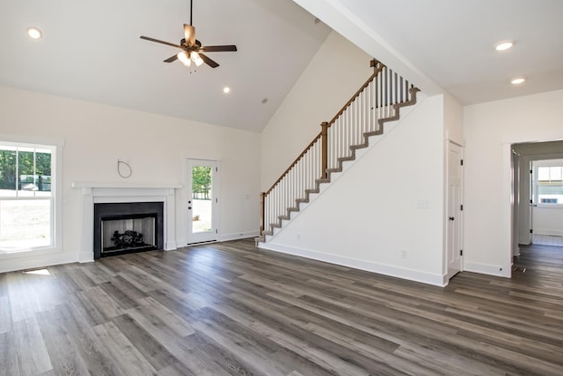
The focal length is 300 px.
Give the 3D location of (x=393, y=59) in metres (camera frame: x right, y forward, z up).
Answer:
(1.22, 3.29, 1.40)

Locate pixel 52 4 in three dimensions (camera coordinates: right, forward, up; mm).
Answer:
(-3166, 4157, 2533)

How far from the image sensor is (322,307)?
11.6 feet

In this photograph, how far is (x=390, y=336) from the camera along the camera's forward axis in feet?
9.37

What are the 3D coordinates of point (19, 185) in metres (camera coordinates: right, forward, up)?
(-4.59, 5.23, 0.05)

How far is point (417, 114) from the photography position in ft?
15.1

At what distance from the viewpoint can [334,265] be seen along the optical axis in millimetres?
5540

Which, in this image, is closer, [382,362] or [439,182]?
[382,362]

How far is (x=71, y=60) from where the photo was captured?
4.95 meters

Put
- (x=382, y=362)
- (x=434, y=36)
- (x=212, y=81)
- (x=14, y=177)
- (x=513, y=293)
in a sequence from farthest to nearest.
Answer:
(x=212, y=81) > (x=14, y=177) > (x=513, y=293) > (x=434, y=36) > (x=382, y=362)

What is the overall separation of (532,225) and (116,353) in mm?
11000

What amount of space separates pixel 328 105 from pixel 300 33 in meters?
1.73

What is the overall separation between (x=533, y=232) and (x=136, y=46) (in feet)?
39.6

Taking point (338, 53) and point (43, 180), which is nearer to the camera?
point (43, 180)

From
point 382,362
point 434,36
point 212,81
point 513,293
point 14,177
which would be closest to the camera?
point 382,362

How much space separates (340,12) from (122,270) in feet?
16.6

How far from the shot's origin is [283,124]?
8.33 metres

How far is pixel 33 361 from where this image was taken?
2.46 metres

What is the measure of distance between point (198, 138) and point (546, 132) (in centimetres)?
675

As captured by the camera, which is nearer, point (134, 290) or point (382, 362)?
point (382, 362)

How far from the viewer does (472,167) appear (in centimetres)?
520

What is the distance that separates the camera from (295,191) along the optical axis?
645cm

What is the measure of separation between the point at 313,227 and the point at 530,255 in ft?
15.3
